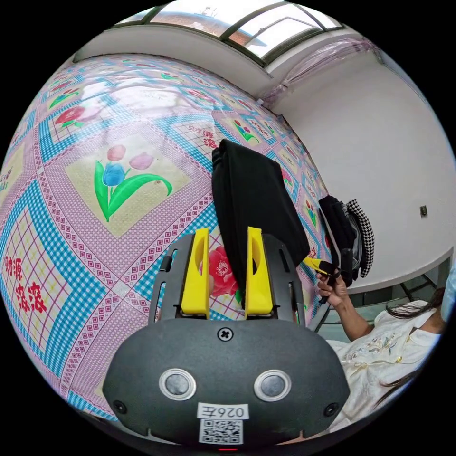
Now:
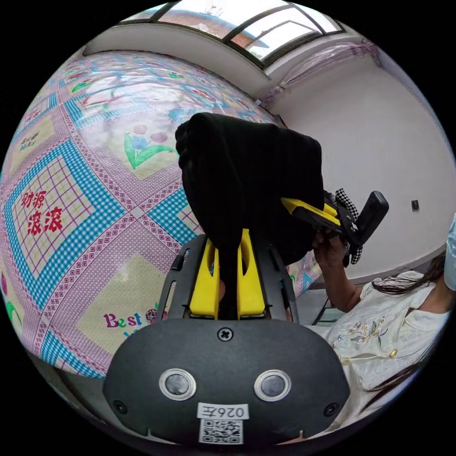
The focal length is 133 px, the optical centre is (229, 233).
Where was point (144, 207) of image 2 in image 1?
[131, 282]
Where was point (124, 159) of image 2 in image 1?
[94, 205]
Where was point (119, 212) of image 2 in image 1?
[101, 292]
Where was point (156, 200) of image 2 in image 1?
[146, 268]
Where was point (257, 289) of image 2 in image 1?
moved
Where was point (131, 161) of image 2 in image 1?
[104, 208]
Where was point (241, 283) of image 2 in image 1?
moved
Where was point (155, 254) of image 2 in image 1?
hidden
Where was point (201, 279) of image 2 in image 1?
moved
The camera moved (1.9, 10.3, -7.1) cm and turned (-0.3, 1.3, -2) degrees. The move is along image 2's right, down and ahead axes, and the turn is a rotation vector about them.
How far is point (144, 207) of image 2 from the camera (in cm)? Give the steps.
In image 1: (131, 282)
Lens distortion: too large to triangulate
Depth by eye ≈ 20.6 cm
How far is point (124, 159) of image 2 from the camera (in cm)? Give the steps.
In image 1: (94, 205)
Lens distortion: too large to triangulate
Depth by eye ≈ 19.6 cm
